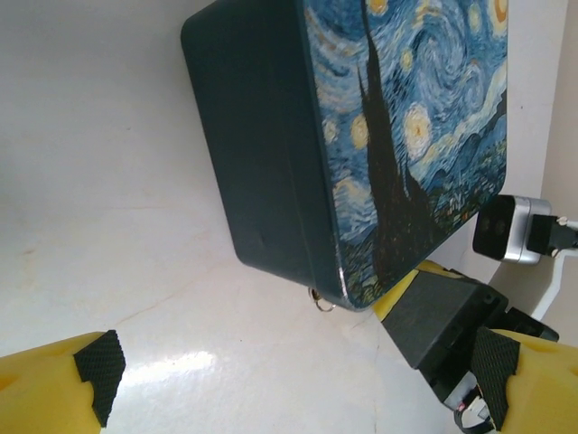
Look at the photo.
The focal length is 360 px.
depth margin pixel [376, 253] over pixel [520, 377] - 0.055 m
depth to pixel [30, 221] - 0.125 m
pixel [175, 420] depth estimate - 0.173 m
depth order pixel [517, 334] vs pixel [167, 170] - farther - pixel [167, 170]
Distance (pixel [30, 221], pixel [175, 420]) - 0.115 m
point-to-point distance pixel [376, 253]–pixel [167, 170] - 0.096 m
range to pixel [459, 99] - 0.169 m
